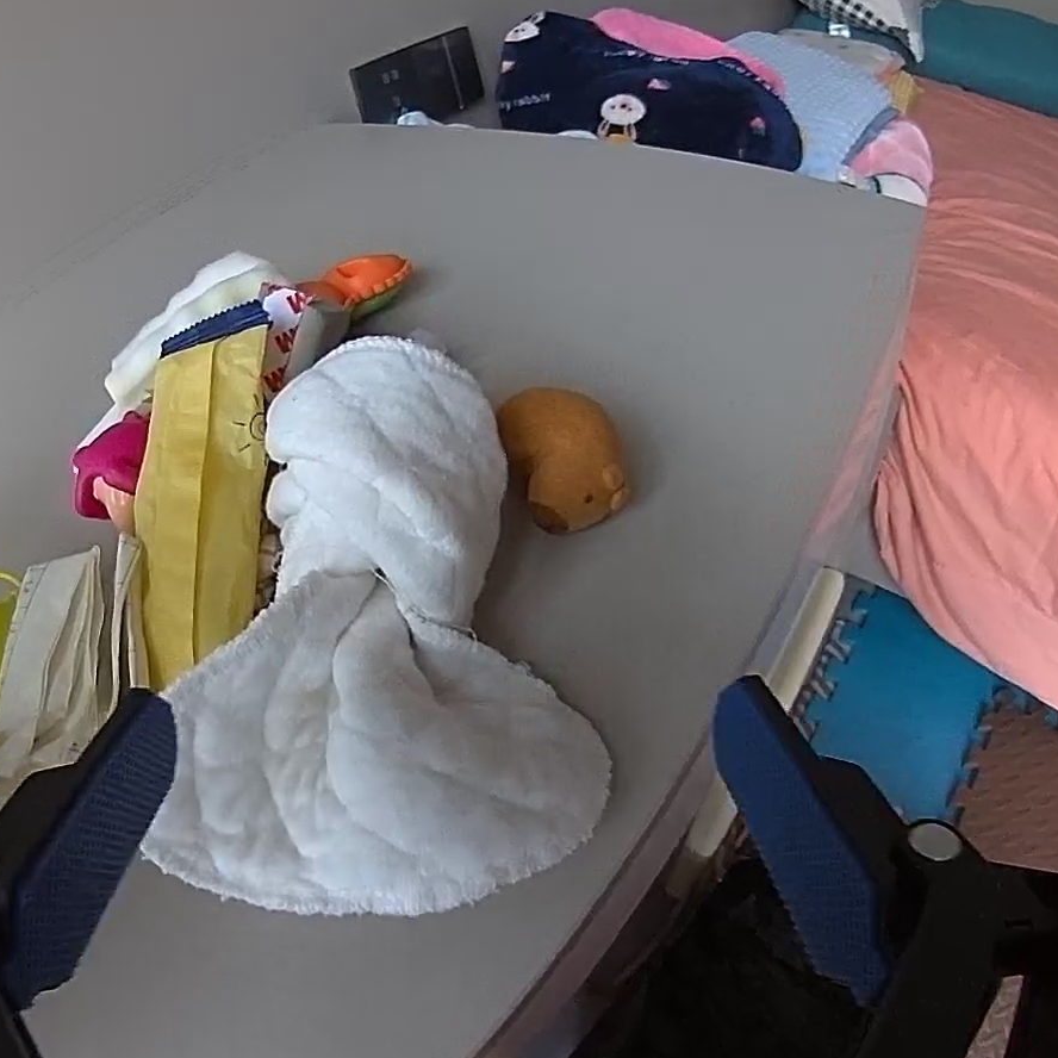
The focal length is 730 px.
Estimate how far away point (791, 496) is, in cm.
21.0
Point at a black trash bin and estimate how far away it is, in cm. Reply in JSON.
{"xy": [716, 1039], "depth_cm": 58.5}
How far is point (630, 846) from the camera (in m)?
0.151
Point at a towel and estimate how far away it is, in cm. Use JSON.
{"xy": [393, 646], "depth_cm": 16.6}
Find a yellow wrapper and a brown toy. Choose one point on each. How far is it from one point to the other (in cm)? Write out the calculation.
Yellow wrapper: at (198, 481), depth: about 20.5 cm
Brown toy: at (565, 458), depth: about 20.4 cm
Offset in the image plane: about 10.6 cm
Depth offset = 20.5 - 20.4 = 0.1 cm
Straight-line distance = sqrt(offset in the image plane^2 + depth offset^2) = sqrt(10.6^2 + 0.1^2) = 10.6 cm
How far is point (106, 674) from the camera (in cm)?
17.7
